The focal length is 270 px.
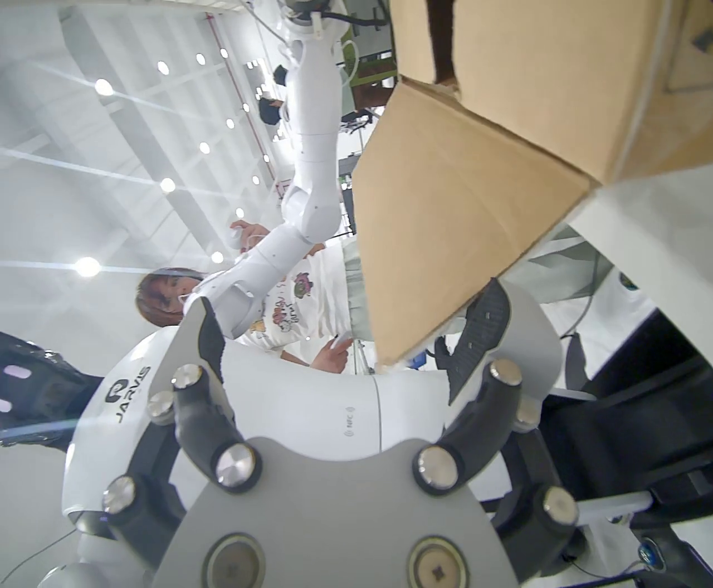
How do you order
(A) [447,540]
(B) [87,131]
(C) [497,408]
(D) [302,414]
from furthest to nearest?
(B) [87,131] → (D) [302,414] → (C) [497,408] → (A) [447,540]

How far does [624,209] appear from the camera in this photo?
8.77 inches

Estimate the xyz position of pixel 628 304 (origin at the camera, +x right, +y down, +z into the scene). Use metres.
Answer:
(0.548, 0.035, 0.478)

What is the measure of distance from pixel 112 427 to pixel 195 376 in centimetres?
34.4

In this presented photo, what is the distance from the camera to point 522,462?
0.07m

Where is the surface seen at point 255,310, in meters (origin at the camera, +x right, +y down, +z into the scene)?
(-0.200, 0.055, 0.575)

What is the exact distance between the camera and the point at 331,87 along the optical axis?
0.37 metres

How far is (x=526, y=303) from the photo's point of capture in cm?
8.2

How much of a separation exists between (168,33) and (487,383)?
23.074 feet

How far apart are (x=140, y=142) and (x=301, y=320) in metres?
5.02

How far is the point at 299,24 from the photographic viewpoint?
294mm

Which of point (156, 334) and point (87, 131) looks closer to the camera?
point (156, 334)

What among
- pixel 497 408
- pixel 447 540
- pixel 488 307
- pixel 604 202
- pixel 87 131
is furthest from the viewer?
pixel 87 131

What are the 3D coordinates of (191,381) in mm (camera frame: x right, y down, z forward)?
(-45, 28, 76)

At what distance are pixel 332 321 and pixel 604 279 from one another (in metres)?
0.66

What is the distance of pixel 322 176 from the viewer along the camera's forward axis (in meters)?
0.46

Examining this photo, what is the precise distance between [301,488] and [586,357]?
33.51 inches

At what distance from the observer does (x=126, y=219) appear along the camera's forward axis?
375.6 centimetres

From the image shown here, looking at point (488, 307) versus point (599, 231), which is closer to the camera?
point (488, 307)

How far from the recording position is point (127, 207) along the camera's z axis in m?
3.77

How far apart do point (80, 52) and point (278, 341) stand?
541.7 cm

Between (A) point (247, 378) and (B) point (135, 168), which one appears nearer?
(A) point (247, 378)

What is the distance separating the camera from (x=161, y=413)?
0.242ft
